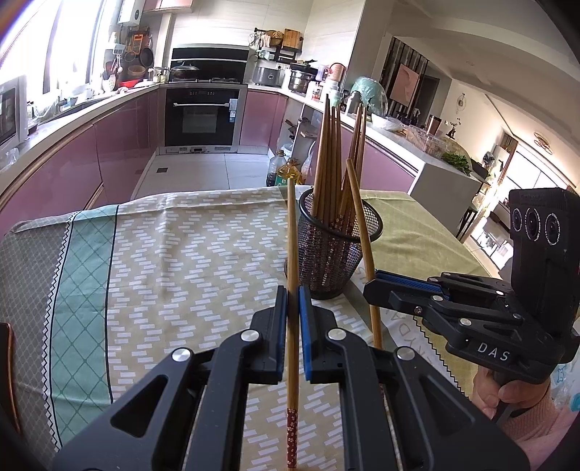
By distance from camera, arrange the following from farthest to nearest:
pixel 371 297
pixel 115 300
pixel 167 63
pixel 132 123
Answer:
pixel 167 63 → pixel 132 123 → pixel 115 300 → pixel 371 297

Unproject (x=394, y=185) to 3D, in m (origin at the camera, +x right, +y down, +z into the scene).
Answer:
(0.405, -0.192, 0.797)

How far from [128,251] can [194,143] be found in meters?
2.258

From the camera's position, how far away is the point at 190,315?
0.639 feet

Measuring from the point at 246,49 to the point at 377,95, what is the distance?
5.400ft

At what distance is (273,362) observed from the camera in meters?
0.069

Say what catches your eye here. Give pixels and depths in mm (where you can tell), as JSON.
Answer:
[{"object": "oven", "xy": [201, 120], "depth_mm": 1928}, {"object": "wooden chopstick", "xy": [292, 239]}, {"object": "patterned tablecloth", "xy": [174, 261], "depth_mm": 237}, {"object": "holder", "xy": [332, 254], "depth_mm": 204}]

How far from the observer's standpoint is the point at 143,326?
0.167m

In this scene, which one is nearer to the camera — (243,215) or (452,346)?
(452,346)

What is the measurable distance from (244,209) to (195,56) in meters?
2.541

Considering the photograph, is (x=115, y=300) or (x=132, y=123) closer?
(x=115, y=300)

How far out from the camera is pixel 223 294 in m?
0.224

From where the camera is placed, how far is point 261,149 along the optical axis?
7.814ft

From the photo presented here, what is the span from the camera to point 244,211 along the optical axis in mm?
335

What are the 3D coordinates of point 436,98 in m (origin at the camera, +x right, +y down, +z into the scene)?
(2.872, -2.703, 3.082)

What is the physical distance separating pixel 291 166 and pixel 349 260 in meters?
1.509

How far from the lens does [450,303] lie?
101 mm

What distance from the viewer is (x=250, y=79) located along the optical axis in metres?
2.123
